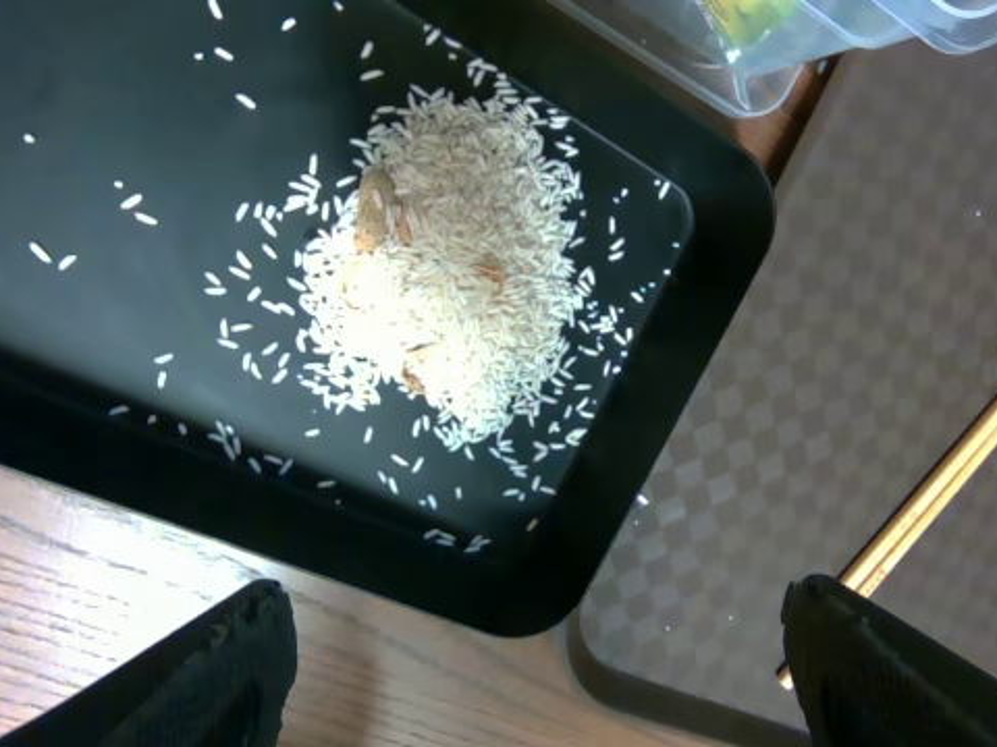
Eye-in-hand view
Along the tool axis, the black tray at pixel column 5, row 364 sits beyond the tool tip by 12.2 cm.
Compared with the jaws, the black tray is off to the left.
